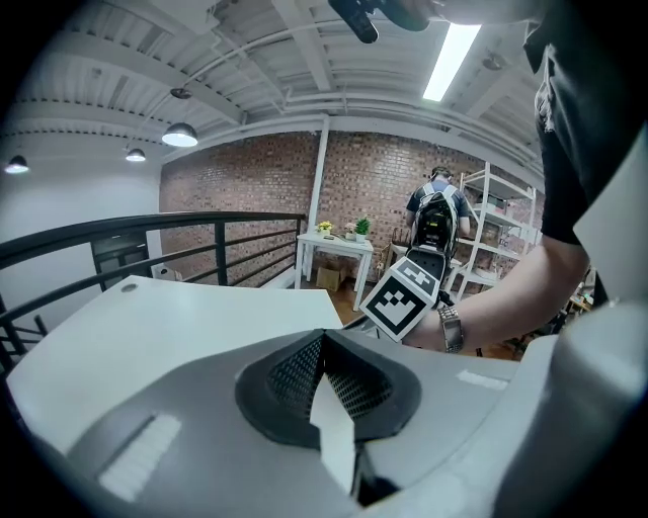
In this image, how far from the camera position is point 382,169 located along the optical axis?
6.506ft

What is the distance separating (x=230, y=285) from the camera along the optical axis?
1.135m

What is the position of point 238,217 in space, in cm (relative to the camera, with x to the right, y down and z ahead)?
(-66.2, -30.6, 107.1)

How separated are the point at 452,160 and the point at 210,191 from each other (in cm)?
452.6

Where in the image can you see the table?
[152, 324]

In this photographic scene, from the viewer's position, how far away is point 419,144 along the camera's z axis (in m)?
1.746

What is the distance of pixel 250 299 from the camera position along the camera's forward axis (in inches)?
16.82

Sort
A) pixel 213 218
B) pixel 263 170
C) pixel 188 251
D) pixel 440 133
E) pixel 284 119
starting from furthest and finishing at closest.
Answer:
pixel 263 170 → pixel 284 119 → pixel 440 133 → pixel 213 218 → pixel 188 251

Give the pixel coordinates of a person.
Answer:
[435, 218]

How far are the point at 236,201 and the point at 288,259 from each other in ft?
5.096

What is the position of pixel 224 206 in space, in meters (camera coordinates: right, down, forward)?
(-2.049, -1.022, 2.733)

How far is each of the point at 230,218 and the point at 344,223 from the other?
5.446 ft

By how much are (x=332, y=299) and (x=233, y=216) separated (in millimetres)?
1433

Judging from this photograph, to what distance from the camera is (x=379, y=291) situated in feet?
0.574

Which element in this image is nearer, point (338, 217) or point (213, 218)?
point (213, 218)

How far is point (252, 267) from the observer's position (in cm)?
288.8

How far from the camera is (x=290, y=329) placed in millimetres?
345

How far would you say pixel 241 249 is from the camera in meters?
2.862

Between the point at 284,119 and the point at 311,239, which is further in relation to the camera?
the point at 284,119
